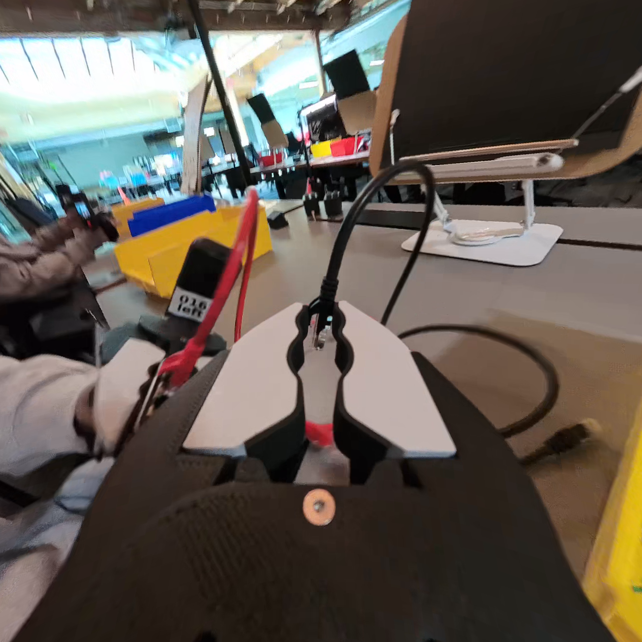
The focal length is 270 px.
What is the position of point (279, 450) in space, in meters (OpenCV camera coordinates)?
(-0.011, 0.034, 0.072)

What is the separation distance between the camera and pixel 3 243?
888mm

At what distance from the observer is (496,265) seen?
41.1 centimetres

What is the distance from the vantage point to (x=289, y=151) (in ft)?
11.040

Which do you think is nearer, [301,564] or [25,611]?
[301,564]

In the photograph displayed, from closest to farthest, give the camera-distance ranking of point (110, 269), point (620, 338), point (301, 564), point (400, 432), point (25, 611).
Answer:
point (301, 564), point (400, 432), point (25, 611), point (620, 338), point (110, 269)

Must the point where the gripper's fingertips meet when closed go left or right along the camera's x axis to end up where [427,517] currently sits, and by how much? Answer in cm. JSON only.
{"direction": "right", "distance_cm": 2.0}

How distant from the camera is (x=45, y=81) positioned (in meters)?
4.286

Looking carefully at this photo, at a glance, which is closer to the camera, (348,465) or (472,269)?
(348,465)

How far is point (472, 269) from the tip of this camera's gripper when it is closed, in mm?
366

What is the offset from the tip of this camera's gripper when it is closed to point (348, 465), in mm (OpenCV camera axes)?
(22, 124, 72)

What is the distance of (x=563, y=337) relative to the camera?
0.276 m

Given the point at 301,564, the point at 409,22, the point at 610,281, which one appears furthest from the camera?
the point at 409,22

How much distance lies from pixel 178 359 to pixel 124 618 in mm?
118

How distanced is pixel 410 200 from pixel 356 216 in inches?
108.79

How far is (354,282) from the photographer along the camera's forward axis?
458 millimetres

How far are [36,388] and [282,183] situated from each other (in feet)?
11.569

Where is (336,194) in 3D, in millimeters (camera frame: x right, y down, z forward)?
(45, -376, 797)

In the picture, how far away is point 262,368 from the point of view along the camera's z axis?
0.088 m

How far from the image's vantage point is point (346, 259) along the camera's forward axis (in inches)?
21.30

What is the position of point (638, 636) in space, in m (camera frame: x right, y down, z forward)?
(0.142, 0.141, 0.120)

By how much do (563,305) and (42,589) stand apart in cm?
54.6

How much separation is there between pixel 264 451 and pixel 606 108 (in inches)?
17.46

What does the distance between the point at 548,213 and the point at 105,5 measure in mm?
6887

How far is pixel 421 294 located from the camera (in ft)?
1.281

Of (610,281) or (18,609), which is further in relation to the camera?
(610,281)

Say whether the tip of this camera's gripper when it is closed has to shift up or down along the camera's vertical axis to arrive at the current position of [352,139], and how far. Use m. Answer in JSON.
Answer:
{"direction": "up", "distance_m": 1.473}
